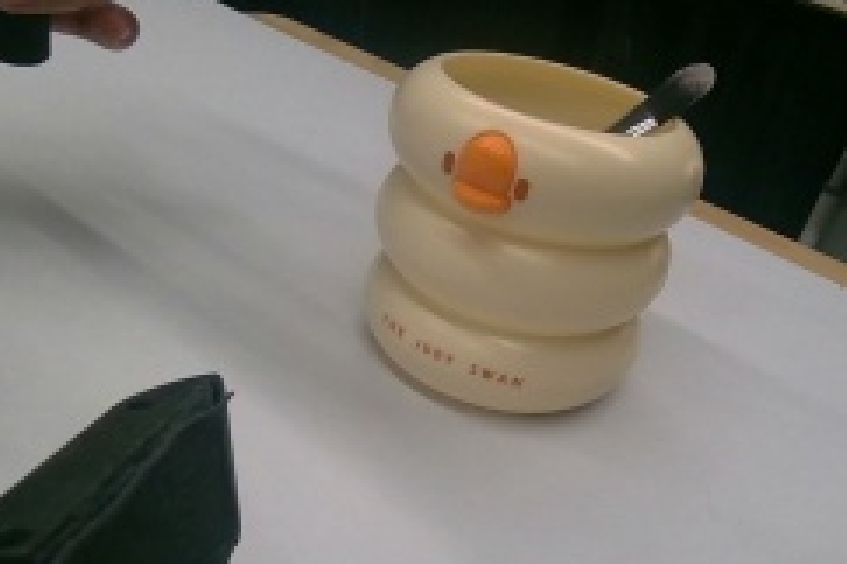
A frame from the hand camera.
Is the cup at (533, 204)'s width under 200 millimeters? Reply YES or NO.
YES
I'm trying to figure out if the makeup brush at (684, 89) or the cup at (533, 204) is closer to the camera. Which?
cup
